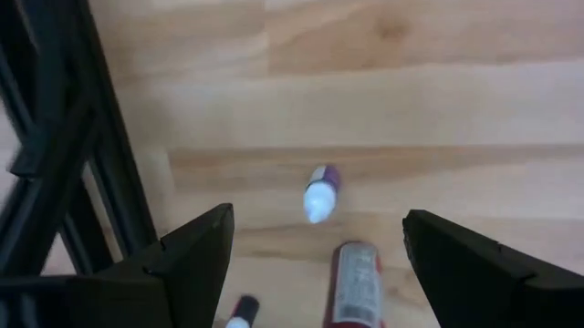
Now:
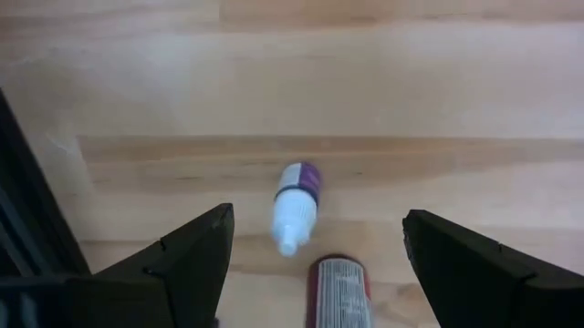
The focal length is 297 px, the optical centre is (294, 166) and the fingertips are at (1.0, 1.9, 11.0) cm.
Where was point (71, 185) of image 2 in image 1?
[160, 187]
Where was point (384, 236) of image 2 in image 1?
[392, 224]
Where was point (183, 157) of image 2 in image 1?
[240, 162]
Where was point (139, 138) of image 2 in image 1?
[210, 150]
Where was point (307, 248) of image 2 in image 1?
[330, 235]
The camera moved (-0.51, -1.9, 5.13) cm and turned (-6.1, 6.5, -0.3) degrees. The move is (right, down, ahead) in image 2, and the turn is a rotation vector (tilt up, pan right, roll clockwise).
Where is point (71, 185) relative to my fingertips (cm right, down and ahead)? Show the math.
Same point in image 1: (160, 187)
Lens distortion: small
With the camera's turn undone = (160, 187) rotated by (6.1, -6.5, 0.3) degrees = (117, 155)
Disparity in x = 117 − 71 = 46 px
Pixels from centre = 117 − 294 = -177 px
Depth = (focal length × move right − pixels from centre × move ahead) / disparity = (297 × (-0.51) − (-177) × 5.13) / 46 = (-151.47 − (-908.01)) / 46 = 756.54 / 46 = 16.4 cm
Right of the camera ≈ -12.5 cm
Down from the camera ≈ 1.1 cm
From the fingertips = (right, down, depth) − fingertips = (-12.5, 1.1, 16.4) − (1.0, 1.9, 11.0) = (-13.5, -0.8, 5.4) cm
Would closing now pinch that exact spot? no
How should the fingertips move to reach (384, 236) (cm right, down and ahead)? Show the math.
Same point in image 1: (392, 224)
Lens distortion: small
With the camera's turn undone = (392, 224) rotated by (6.1, -6.5, 0.3) degrees = (354, 191)
Disparity in y = 191 − 236 = -45 px
Pixels from centre = 191 − 166 = 25 px
Depth = (focal length × move down − pixels from centre × move ahead) / disparity = (297 × (-1.9) − 25 × 5.13) / (-45) = (-564.3 − 128.25) / (-45) = -692.55 / (-45) = 15.4 cm
Right of the camera = (x − centre x) × depth / focal length = (384 − 294) × 15.4 / 297 = 4.7 cm
Down from the camera = (y − centre y) × depth / focal length = (236 − 166) × 15.4 / 297 = 3.6 cm
From the fingertips = (right, down, depth) − fingertips = (4.7, 3.6, 15.4) − (1.0, 1.9, 11.0) = (3.7, 1.7, 4.4) cm
Would closing now pinch that exact spot? no
